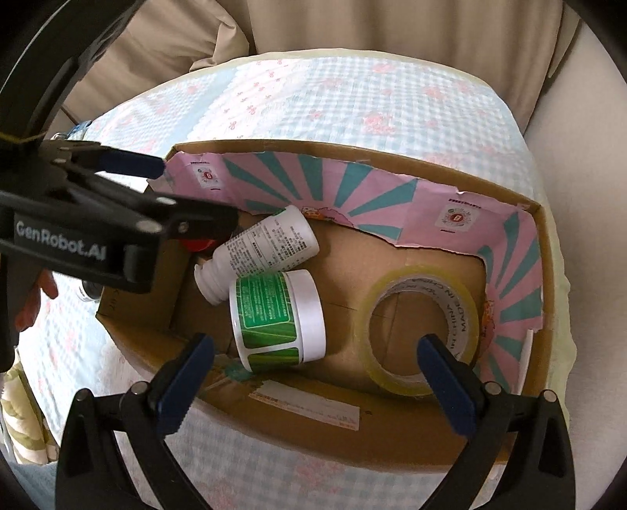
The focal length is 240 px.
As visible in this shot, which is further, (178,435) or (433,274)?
(178,435)

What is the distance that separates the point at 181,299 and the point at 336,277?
15.6 centimetres

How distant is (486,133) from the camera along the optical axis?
237mm

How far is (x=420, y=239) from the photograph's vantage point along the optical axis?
0.18m

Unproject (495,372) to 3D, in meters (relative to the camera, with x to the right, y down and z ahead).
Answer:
(0.124, 0.072, 0.118)

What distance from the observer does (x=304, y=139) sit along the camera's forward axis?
271mm

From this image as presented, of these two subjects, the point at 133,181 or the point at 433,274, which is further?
the point at 133,181

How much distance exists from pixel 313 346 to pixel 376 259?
0.328 ft

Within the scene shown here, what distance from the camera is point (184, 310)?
0.21m

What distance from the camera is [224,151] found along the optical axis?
16.3 cm

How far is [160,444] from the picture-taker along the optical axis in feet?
0.14

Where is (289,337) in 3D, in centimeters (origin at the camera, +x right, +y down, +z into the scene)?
(-1.4, 3.9, 13.2)

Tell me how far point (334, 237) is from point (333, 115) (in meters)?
0.19

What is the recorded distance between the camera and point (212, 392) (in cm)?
10.9

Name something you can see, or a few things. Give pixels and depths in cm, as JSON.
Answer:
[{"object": "cardboard box", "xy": [391, 159], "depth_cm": 13.0}, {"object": "yellow tape roll", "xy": [419, 325], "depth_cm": 17.9}, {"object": "white bottle", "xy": [262, 246], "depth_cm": 17.6}, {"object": "green-labelled white jar", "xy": [274, 317], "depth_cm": 13.2}]

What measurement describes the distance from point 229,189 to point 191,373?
17.2 centimetres

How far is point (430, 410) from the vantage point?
0.13 m

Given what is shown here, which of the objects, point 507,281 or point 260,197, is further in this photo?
point 260,197
